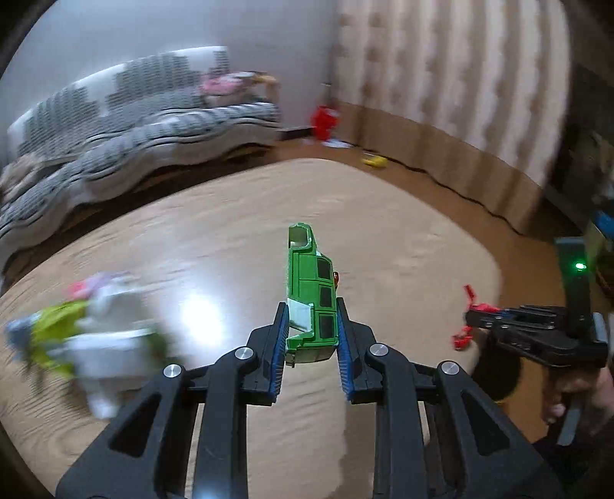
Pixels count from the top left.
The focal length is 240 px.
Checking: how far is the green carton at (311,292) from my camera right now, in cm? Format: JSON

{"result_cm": 10.7}

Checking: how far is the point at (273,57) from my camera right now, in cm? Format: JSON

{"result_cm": 147.5}

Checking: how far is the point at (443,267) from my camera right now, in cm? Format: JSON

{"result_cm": 30.5}

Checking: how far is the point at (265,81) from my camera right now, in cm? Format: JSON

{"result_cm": 102.3}

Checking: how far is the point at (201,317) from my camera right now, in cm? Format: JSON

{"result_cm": 22.9}

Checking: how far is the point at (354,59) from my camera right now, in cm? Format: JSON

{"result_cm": 159.5}

